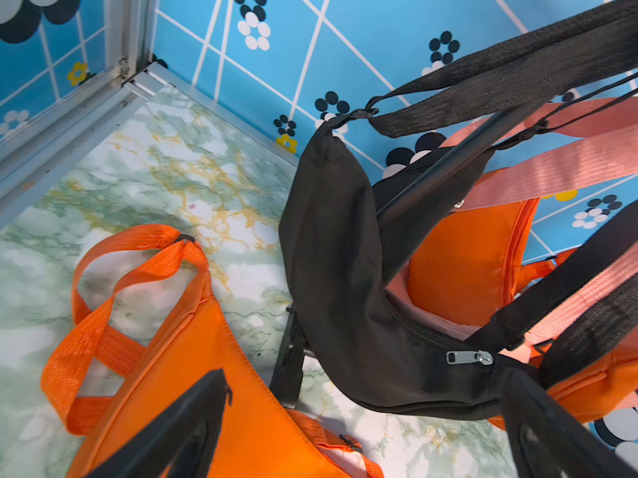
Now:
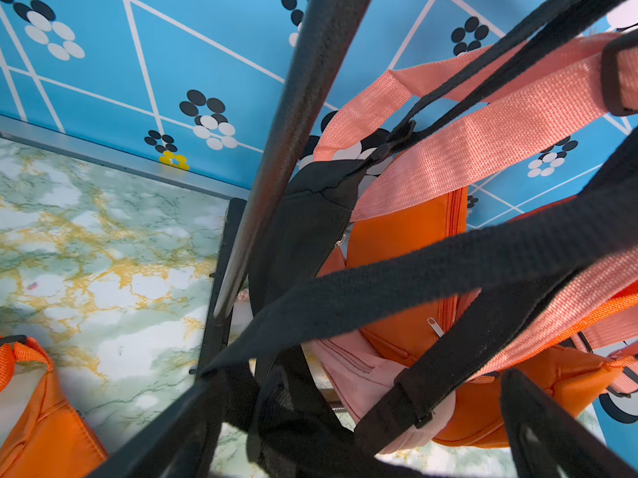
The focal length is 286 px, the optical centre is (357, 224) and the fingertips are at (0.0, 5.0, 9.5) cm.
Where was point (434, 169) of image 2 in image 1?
[545, 175]
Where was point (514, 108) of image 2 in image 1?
[626, 137]
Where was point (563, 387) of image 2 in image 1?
[617, 370]
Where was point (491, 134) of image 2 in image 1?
[601, 154]
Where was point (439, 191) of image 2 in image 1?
[546, 192]
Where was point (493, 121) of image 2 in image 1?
[605, 145]
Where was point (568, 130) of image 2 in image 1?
out of view
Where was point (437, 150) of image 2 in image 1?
[551, 162]
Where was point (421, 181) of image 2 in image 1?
[531, 183]
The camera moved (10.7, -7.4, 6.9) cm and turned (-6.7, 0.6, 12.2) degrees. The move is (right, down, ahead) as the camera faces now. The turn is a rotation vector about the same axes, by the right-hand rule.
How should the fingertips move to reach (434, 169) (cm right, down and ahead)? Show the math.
In image 1: (545, 175)
Lens distortion: small
Without the rotation = (545, 175) rotated by (6.7, -0.6, -12.2) degrees = (529, 100)
Shift in x = 529 - 434 = 95 px
Pixels from centre = 529 - 357 = 172 px
Depth = (focal length * move right - pixels from centre * move ahead) / shift = (286 * 10.7 - 172 * 6.9) / 95 = (3060.2 - 1186.8) / 95 = 1873.4 / 95 = 19.7 cm
Right of the camera ~ 5.2 cm
Down from the camera ~ -3.5 cm
From the fingertips = (right, down, depth) - fingertips = (5.2, -3.5, 19.7) - (0.0, 5.0, 9.5) = (5.2, -8.5, 10.2) cm
Would closing now pinch that exact spot? no
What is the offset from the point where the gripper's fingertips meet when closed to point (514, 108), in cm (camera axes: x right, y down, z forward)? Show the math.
In image 1: (626, 137)
Lens distortion: small
Without the rotation = (626, 137) rotated by (6.7, -0.6, -12.2) degrees = (606, 42)
Shift in x = 606 - 514 = 92 px
Pixels from centre = 606 - 357 = 249 px
Depth = (focal length * move right - pixels from centre * move ahead) / shift = (286 * 10.7 - 249 * 6.9) / 92 = (3060.2 - 1718.1) / 92 = 1342.1 / 92 = 14.6 cm
Right of the camera ~ 8.0 cm
Down from the camera ~ -5.5 cm
From the fingertips = (right, down, depth) - fingertips = (8.0, -5.5, 14.6) - (0.0, 5.0, 9.5) = (8.0, -10.5, 5.1) cm
Would closing now pinch that exact spot? no
